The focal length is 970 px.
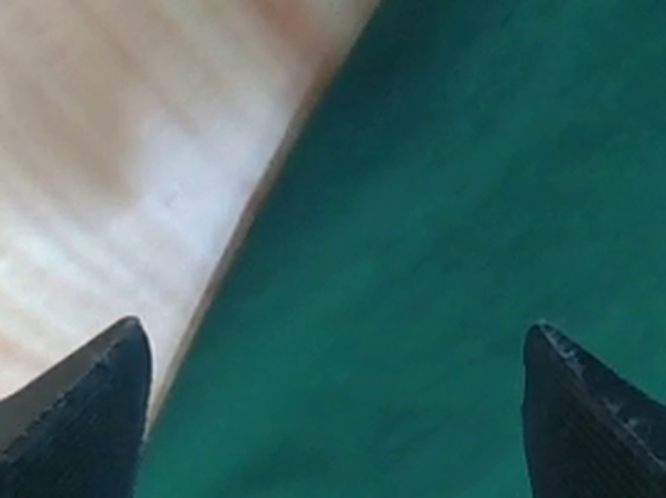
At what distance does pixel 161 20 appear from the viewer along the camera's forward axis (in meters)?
0.149

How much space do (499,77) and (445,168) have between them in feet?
0.063

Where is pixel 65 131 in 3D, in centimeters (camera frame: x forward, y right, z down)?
(15.6, -4.4, -1.9)

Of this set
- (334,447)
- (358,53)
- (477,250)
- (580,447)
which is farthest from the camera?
(334,447)

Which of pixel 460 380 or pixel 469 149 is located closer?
pixel 469 149

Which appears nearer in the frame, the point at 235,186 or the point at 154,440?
the point at 235,186

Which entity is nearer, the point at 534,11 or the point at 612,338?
the point at 534,11

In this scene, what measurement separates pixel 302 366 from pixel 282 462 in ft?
0.085

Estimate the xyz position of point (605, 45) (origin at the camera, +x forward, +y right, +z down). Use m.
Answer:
(0.165, 0.047, -0.035)

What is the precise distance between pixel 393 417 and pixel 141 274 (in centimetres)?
6.4

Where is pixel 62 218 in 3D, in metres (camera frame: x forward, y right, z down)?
(0.165, -0.046, -0.005)

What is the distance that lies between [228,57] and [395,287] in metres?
0.057

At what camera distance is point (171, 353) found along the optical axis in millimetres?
185

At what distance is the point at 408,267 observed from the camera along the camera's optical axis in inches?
7.22

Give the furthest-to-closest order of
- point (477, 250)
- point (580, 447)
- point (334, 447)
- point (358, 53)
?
point (334, 447), point (477, 250), point (358, 53), point (580, 447)

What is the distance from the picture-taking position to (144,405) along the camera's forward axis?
14.9 centimetres

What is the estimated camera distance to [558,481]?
0.125m

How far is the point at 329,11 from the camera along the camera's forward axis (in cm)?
15.3

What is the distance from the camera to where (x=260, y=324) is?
18.5cm

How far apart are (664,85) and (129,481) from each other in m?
0.114

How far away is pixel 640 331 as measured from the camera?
204 mm

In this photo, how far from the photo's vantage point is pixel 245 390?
0.193 meters

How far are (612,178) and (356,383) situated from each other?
0.213 ft
